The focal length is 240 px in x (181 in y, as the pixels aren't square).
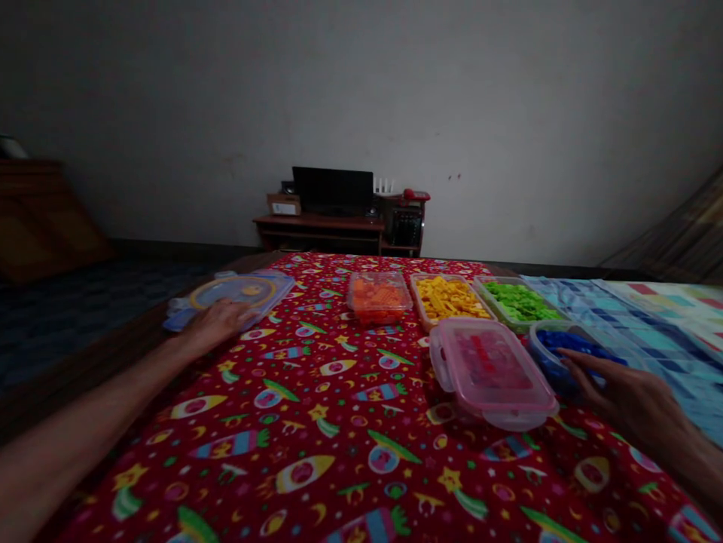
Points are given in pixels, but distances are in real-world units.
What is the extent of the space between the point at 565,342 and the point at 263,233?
1.606m

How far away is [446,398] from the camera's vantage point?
1.015ft

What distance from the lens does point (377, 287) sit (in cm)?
52.2

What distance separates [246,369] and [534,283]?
132.6 cm

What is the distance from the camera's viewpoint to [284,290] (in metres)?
0.569

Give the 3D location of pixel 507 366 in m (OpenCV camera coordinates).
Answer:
(0.196, 0.170, 0.285)

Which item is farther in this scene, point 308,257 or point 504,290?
point 308,257

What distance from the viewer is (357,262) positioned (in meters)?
0.789

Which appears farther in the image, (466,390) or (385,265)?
(385,265)

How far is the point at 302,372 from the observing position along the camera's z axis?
36.9cm

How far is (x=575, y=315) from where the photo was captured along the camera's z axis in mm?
902

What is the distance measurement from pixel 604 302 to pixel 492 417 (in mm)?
1336

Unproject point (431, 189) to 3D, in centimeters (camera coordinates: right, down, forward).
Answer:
(49.9, -76.8, 165.6)

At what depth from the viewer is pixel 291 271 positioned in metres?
0.710

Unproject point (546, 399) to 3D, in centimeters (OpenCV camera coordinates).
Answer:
(22.4, 20.6, 24.7)

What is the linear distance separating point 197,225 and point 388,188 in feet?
4.346

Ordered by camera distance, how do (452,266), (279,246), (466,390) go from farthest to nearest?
(279,246) → (452,266) → (466,390)

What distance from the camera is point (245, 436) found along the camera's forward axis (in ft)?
0.946

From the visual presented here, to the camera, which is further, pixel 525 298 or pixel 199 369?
pixel 525 298

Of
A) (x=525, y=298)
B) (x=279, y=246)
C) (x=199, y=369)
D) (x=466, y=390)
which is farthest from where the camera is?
(x=279, y=246)

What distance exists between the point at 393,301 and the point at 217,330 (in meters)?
0.290

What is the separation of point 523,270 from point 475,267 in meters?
1.624

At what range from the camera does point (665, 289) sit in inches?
43.84
